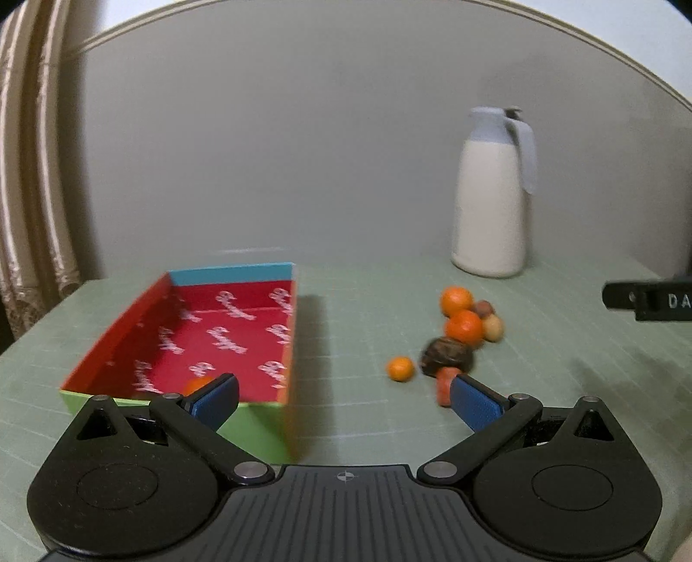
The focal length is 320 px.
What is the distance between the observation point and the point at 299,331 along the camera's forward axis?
0.341 m

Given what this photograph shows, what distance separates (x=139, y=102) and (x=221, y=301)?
444mm

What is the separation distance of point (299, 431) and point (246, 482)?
0.167m

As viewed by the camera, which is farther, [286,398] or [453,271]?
[453,271]

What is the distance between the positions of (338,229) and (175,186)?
1.038 ft

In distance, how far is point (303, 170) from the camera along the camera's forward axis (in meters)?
0.511

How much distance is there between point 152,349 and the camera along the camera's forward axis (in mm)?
286

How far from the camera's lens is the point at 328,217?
1.794ft

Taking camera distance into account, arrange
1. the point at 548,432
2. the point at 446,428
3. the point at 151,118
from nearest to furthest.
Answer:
the point at 548,432, the point at 446,428, the point at 151,118

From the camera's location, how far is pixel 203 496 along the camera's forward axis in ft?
0.159

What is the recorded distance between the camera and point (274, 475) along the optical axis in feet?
0.199

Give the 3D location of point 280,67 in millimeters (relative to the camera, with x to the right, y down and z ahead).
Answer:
(-113, -392, 431)

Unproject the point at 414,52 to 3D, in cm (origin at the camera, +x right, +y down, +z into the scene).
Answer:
(11.7, -42.9, 42.8)

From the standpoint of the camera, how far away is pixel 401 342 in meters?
0.318

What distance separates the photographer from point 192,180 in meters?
0.501

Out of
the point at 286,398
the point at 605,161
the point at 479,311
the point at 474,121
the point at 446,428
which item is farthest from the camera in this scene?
the point at 605,161

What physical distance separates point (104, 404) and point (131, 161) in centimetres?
59.8

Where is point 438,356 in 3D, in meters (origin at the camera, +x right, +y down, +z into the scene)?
(0.076, 0.048, 0.257)

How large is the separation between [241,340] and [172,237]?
1.163ft

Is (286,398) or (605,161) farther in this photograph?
(605,161)

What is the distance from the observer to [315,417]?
22.7cm

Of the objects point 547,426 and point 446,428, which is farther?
point 446,428

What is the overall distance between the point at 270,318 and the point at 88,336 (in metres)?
0.251
